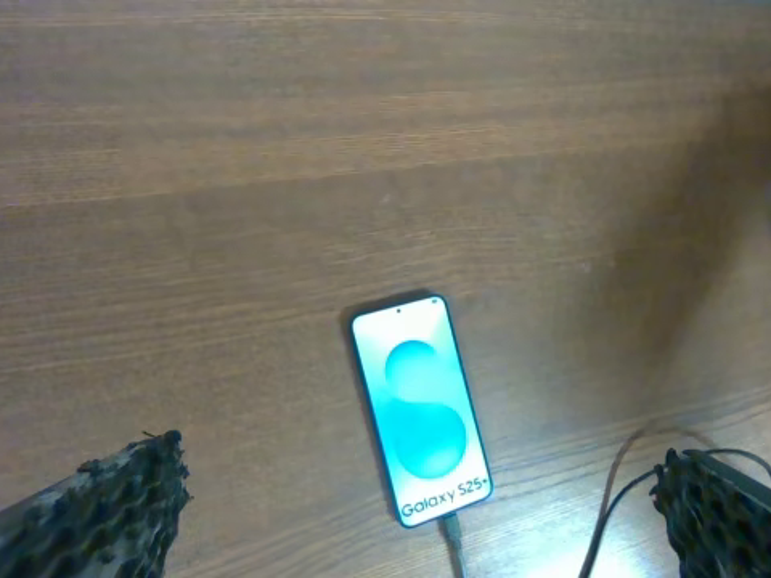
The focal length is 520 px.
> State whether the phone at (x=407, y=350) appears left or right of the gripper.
left
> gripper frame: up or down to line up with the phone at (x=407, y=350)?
down
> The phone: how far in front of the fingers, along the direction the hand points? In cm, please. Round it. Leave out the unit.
25
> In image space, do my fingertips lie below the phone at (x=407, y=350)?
yes
